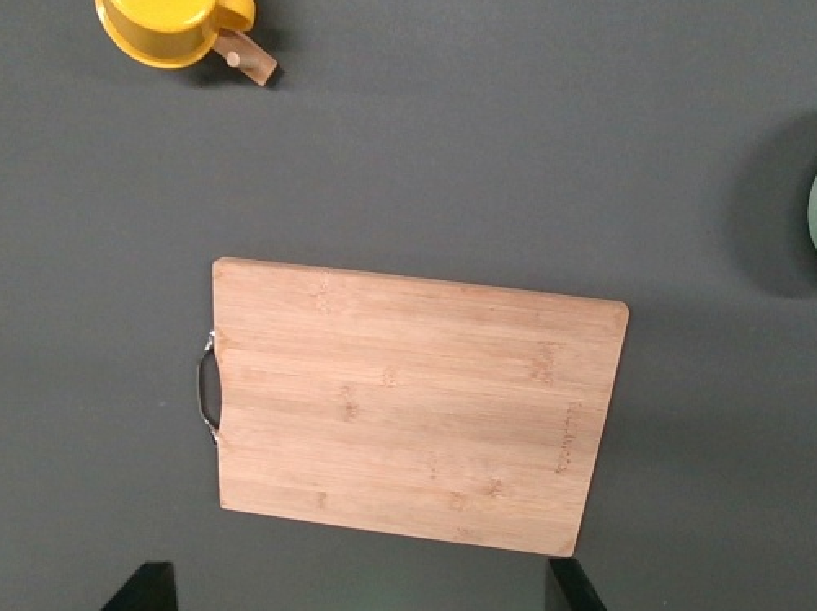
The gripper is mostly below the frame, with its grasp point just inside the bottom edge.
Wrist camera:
The fingertips would draw even with the cutting board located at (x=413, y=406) after a forward move of 0.369m.
With the gripper as reference, the cutting board sits to the right.
